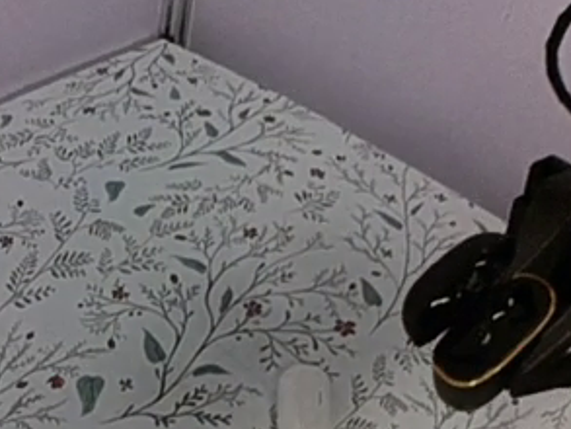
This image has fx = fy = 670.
How far away from the viewer does point column 380, row 65 sit? Use a full sentence.
The camera sees point column 380, row 65 at a depth of 77.6 cm.
Between point column 423, row 287 and point column 102, row 143, which is at greater depth? Use a full sentence.
Between point column 423, row 287 and point column 102, row 143, the more distant from the lens is point column 102, row 143.
For point column 143, row 190 and point column 544, row 295, whose distance to the camera is larger? Use a full sentence.
Looking at point column 143, row 190 and point column 544, row 295, the one further back is point column 143, row 190.
